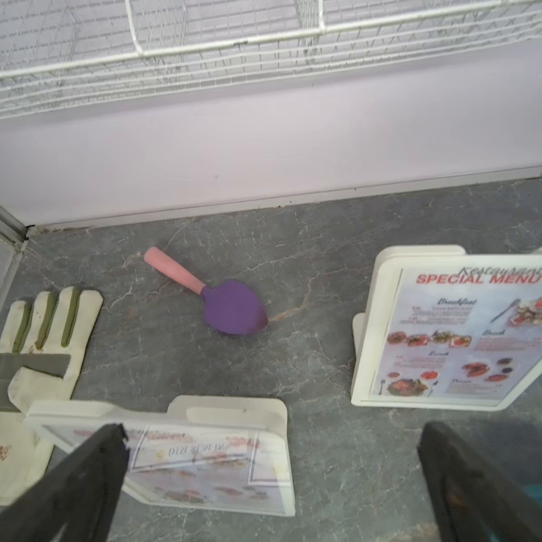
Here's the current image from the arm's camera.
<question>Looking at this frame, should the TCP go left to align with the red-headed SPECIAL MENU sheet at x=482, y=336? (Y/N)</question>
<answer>N</answer>
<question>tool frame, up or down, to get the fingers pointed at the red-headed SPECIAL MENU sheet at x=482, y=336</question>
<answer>down</answer>
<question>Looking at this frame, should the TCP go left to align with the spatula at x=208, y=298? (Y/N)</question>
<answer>Y</answer>
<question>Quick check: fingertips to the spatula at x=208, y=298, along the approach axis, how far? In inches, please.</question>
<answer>12.5 in</answer>
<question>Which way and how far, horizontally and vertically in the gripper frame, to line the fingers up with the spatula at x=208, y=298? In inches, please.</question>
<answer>3.2 in left; 5.9 in down</answer>
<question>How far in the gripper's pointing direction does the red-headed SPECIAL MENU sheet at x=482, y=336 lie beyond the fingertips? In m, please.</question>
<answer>0.141 m</answer>
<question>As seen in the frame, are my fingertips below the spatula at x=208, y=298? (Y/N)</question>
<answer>Y</answer>
